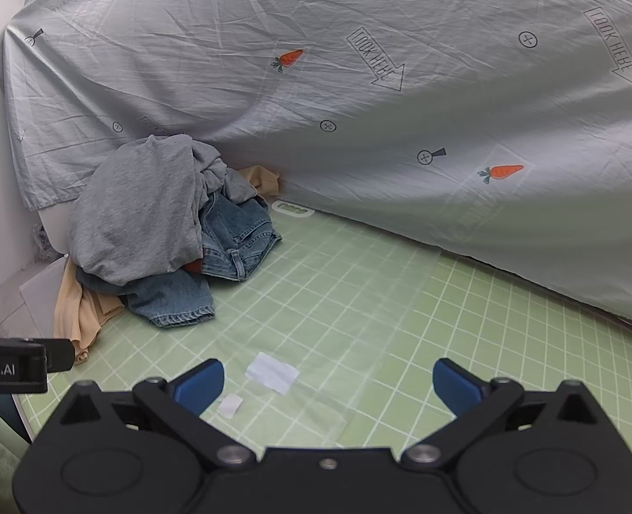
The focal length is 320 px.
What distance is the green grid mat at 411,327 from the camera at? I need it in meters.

Approximately 0.431 m.

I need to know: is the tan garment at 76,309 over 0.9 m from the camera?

No

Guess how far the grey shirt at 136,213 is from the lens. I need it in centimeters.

The depth is 43.1 cm.

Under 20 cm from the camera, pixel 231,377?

No

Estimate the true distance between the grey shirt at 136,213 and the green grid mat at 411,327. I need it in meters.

Looks like 0.433 m.

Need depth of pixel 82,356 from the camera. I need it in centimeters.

35.2 cm, roughly.

